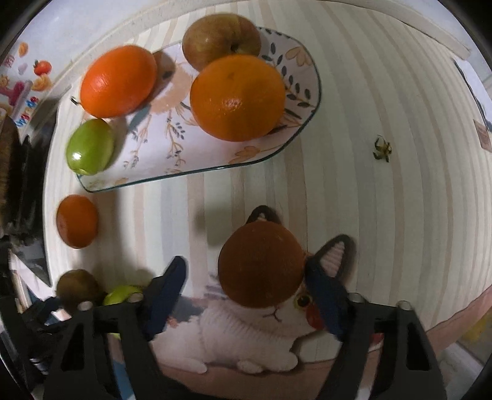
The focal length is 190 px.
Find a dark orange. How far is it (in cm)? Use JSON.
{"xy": [261, 268], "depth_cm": 9.6}
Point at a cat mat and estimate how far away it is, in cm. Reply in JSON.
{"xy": [261, 335], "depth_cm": 14.2}
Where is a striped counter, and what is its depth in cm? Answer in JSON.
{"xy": [384, 215], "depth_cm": 12.7}
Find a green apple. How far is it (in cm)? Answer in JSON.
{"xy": [91, 146], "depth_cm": 12.6}
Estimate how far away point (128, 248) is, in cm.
16.8
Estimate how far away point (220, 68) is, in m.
0.092
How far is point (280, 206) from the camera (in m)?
0.143
